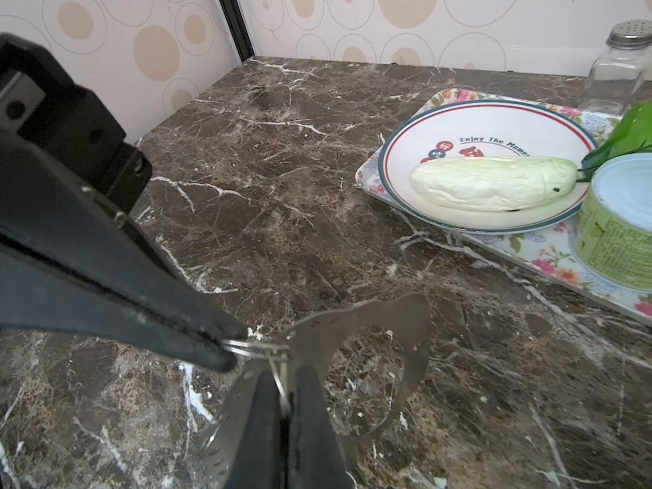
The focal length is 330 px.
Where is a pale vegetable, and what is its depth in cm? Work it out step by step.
Pixel: (490, 183)
Edges: (493, 156), (493, 211)
Size in the image = 211 - 156 = 55 px
Real size ~ 4.6 cm
Depth = focal length * real size / size in the image = 330 * 4.6 / 55 = 27.6 cm
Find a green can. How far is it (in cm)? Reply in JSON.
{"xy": [651, 235], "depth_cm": 21.0}
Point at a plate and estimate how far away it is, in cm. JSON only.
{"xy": [478, 124], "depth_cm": 39.1}
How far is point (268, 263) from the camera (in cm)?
36.0
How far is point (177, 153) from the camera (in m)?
0.587
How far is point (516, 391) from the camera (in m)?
0.223
